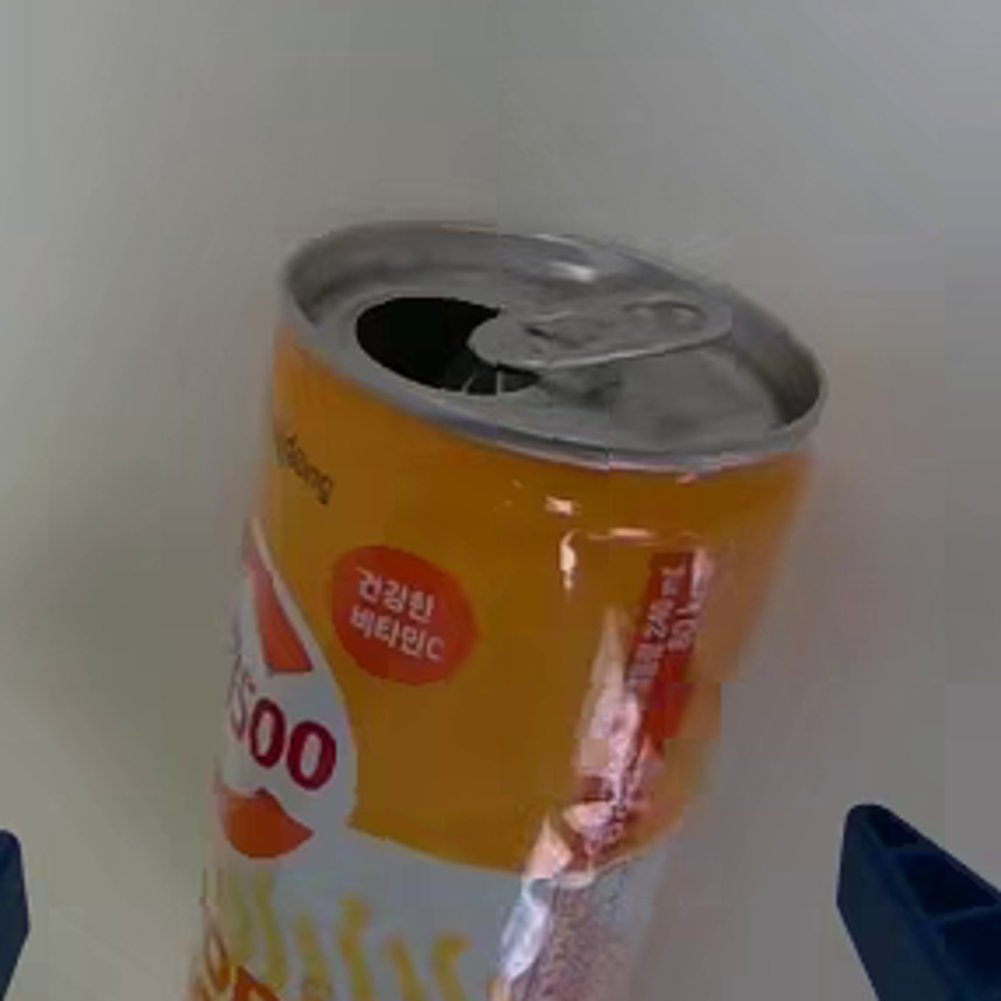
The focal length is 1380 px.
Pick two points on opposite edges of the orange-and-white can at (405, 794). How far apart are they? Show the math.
Physical size ≈ 4.5 cm
Edge pixels: (223, 767), (666, 833)
Size in pixels = √((666 − 223)² + (833 − 767)²) = 448 px
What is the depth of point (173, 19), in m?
0.161
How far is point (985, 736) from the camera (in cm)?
16.1
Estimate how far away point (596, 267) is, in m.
0.152
